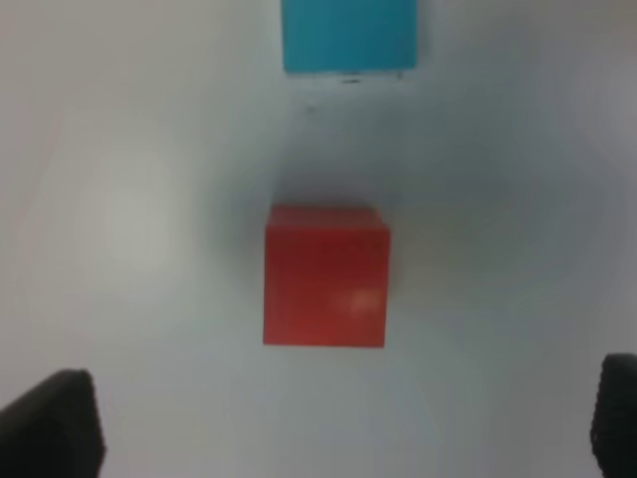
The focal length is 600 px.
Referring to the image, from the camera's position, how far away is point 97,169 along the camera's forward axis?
22.8cm

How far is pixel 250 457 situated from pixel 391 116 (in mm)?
150

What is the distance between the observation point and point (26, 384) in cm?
24.0

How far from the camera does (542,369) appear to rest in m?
0.249

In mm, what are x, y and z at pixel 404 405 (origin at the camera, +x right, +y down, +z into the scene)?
(37, 68, 250)

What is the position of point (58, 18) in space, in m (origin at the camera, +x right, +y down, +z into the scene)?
(-0.093, -0.081, 0.218)

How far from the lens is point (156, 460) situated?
24.9 centimetres

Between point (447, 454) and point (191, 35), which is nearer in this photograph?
point (191, 35)

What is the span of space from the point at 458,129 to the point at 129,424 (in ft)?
0.576

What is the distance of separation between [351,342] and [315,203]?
0.060m

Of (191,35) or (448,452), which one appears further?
(448,452)

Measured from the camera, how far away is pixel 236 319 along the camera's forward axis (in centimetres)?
24.0

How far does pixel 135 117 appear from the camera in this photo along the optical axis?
22.5cm

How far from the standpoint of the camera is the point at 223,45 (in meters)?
0.222

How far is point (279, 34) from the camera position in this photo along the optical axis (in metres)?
0.222

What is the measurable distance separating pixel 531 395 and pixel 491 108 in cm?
11.9
